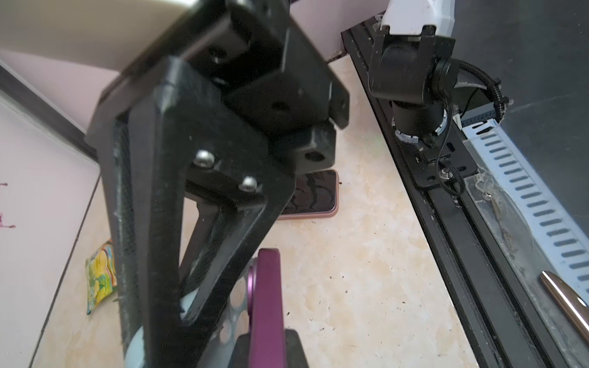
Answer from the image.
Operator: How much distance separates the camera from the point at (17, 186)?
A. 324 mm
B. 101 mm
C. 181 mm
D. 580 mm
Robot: D
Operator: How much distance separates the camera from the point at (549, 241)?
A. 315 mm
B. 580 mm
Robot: A
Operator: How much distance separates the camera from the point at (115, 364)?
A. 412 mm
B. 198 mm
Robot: A
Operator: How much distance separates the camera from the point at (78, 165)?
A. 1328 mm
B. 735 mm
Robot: B
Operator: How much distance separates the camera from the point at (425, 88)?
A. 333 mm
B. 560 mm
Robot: A
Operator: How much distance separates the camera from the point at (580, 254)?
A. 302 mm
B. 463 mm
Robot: A
